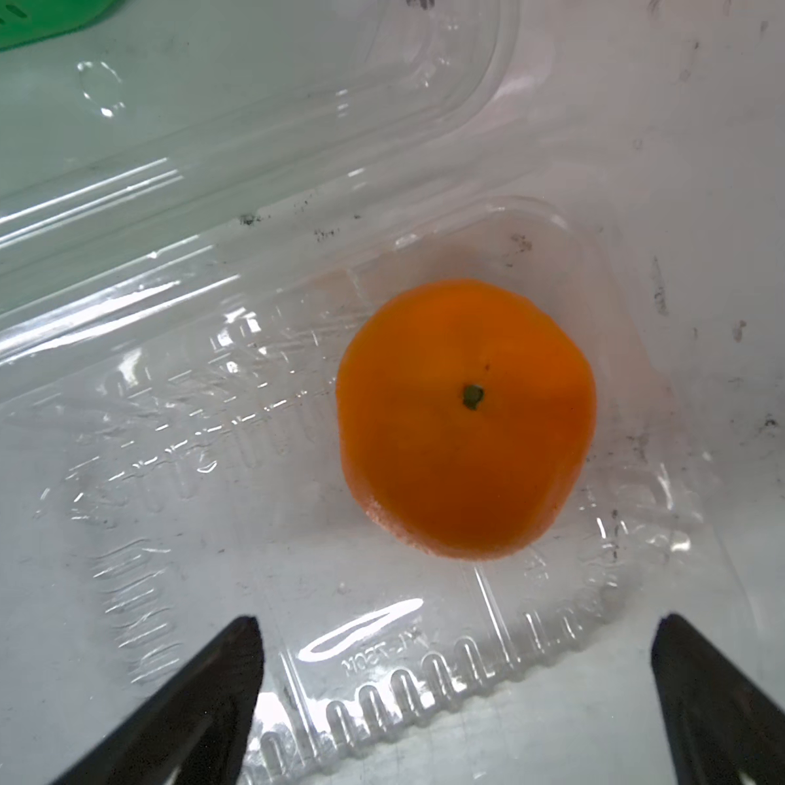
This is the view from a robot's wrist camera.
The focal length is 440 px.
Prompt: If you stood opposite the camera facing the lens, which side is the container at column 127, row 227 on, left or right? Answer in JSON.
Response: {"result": "right"}

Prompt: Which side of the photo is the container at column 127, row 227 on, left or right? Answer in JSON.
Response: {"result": "left"}

